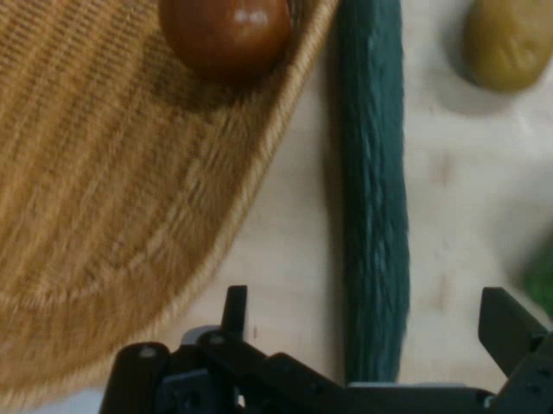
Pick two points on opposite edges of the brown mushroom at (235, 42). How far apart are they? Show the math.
True size ~ 6.4 cm
Endpoints: (168, 42), (288, 42)
Size in pixels = 288 - 168 = 120 px
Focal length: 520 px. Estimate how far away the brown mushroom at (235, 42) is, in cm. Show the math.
Distance from the camera = focal length * true size / size in pixels = 520 * 6.4 / 120 = 27.7 cm
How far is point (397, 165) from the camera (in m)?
0.28
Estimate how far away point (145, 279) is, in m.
0.29
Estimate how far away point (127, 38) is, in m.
0.33
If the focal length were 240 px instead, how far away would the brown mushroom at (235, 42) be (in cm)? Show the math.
Distance from the camera = focal length * true size / size in pixels = 240 * 6.4 / 120 = 12.8 cm
